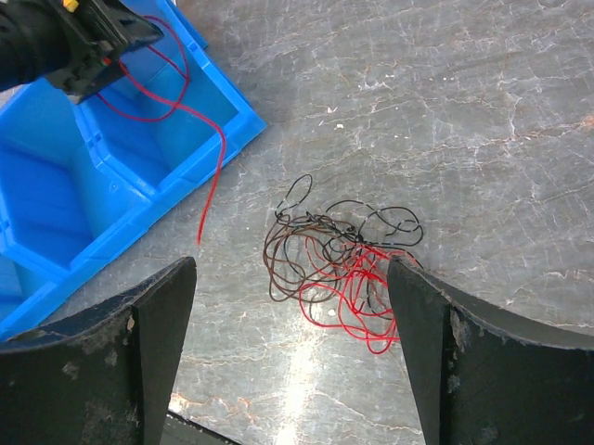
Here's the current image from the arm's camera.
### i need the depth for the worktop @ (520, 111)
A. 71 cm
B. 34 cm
B.

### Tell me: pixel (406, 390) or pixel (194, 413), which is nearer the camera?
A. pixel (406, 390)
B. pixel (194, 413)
A.

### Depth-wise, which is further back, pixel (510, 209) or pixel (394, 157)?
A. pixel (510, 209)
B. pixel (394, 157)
B.

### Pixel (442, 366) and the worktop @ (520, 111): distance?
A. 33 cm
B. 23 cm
A.

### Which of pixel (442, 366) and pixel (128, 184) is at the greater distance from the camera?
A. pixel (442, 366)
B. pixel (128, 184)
B.

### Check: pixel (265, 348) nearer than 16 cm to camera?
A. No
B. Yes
A.

